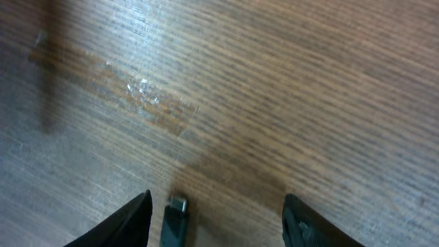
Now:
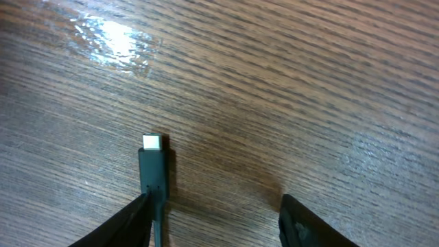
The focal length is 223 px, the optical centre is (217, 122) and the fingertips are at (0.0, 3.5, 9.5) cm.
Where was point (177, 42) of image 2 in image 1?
[210, 111]
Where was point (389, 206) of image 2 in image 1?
out of view
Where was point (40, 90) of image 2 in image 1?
[87, 132]
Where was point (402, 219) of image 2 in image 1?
out of view
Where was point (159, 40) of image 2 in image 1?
[195, 108]
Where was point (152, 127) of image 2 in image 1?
[176, 180]
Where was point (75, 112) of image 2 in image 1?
[112, 156]
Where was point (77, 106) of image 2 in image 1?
[115, 151]
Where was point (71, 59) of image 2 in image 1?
[118, 112]
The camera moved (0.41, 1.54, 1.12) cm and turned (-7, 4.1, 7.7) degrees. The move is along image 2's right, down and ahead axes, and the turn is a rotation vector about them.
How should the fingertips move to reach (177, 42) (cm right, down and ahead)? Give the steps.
In image 1: (210, 111)
Lens distortion: small
Without the rotation = (210, 111) rotated by (7, -4.1, -7.7) degrees = (190, 85)
Disparity in y = 85 − 42 = 43 px
Pixels from centre = 85 − 122 = -37 px
Depth = (focal length × move down − pixels from centre × move ahead) ÷ disparity = (223 × 1.54 − (-37) × 1.12) ÷ 43 = (343.42 − (-41.44)) ÷ 43 = 384.86 ÷ 43 = 9.0 cm
Right of the camera = (x − centre x) × depth ÷ focal length = (177 − 217) × 9.0 ÷ 223 = -1.6 cm
Down from the camera = (y − centre y) × depth ÷ focal length = (42 − 122) × 9.0 ÷ 223 = -3.2 cm
From the fingertips = (right, down, depth) − fingertips = (-1.6, -3.2, 9.0) − (0.0, 3.5, 9.5) = (-1.6, -6.7, -0.5) cm
Would the fingertips close on that exact spot? no
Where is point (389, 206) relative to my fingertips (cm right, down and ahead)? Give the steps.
In image 1: out of view, so can't triangulate
Estimated depth ≈ 9.6 cm
Right of the camera = (x − centre x) × depth ÷ focal length = (389 − 217) × 9.6 ÷ 223 = 7.4 cm
Down from the camera = (y − centre y) × depth ÷ focal length = (206 − 122) × 9.6 ÷ 223 = 3.6 cm
From the fingertips = (right, down, depth) − fingertips = (7.4, 3.6, 9.6) − (0.0, 3.5, 9.5) = (7.4, 0.1, 0.1) cm
Would the fingertips close on that exact spot? no
